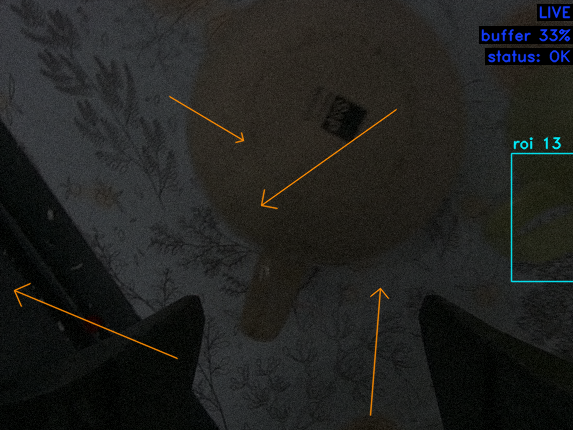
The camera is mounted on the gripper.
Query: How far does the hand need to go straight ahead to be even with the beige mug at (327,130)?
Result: roughly 2.7 cm
